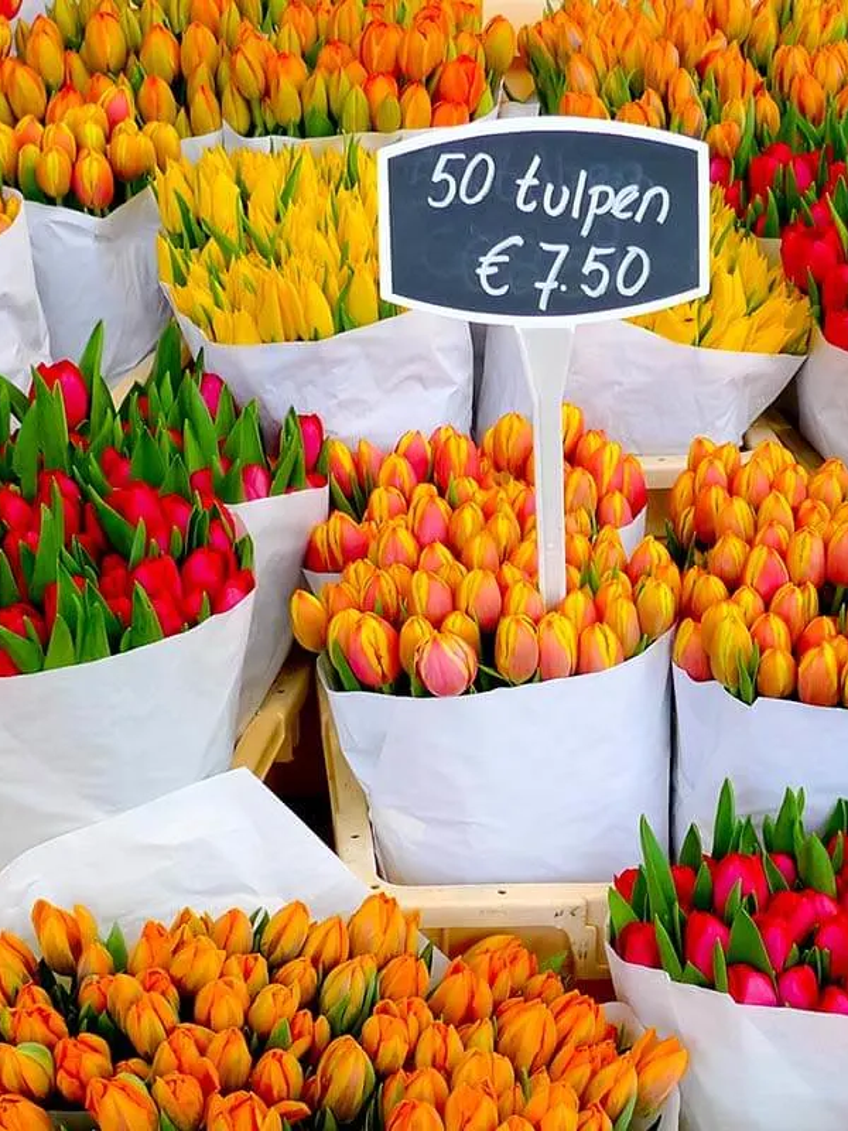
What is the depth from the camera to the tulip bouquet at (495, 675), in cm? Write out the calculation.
Edge pixels: (509, 414), (506, 883)
Physical span across the view ≈ 35.3 cm
Apparent span = √((509 − 506)² + (883 − 414)²) = 469 px
Focal length ≈ 1650 px
Distance = focal length × physical span ÷ apparent span = 1650 × 35.3 ÷ 469 = 124.2 cm
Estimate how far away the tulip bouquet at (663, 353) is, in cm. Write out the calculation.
Edge pixels: (479, 429), (771, 255)
Physical span across the view ≈ 33.2 cm
Apparent span = √((771 − 479)² + (429 − 255)²) = 340 px
Distance = focal length × physical span ÷ apparent span = 1650 × 33.2 ÷ 340 = 161.1 cm
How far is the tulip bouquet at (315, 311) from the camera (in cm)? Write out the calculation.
Edge pixels: (177, 323), (469, 325)
Physical span across the view ≈ 27.3 cm
Apparent span = √((469 − 177)² + (325 − 323)²) = 292 px
Distance = focal length × physical span ÷ apparent span = 1650 × 27.3 ÷ 292 = 154.3 cm
